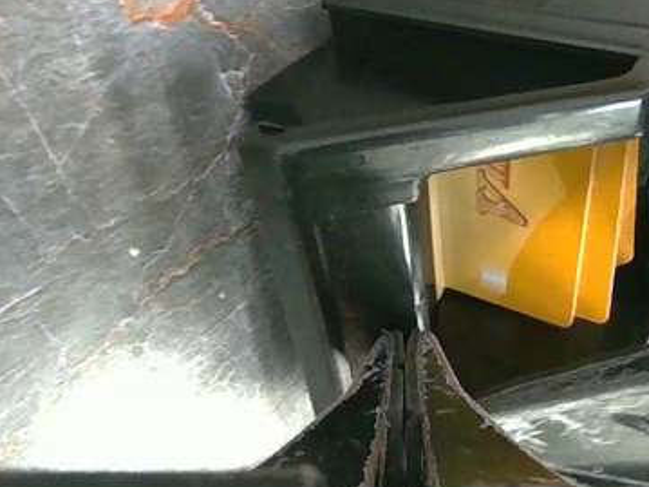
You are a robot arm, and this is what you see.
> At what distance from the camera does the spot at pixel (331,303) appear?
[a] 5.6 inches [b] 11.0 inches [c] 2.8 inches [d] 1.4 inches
a
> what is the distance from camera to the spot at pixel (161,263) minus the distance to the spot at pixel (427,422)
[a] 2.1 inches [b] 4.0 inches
a
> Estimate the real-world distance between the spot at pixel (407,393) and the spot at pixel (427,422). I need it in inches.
0.7 inches.
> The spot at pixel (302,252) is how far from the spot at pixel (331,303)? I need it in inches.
0.6 inches.
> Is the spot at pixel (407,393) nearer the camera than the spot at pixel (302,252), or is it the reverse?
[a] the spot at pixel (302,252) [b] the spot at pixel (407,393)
b
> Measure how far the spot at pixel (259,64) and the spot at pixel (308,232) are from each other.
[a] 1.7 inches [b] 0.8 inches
a
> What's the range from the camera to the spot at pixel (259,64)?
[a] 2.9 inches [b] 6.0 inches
b
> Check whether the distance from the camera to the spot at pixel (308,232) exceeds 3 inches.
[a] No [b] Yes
b
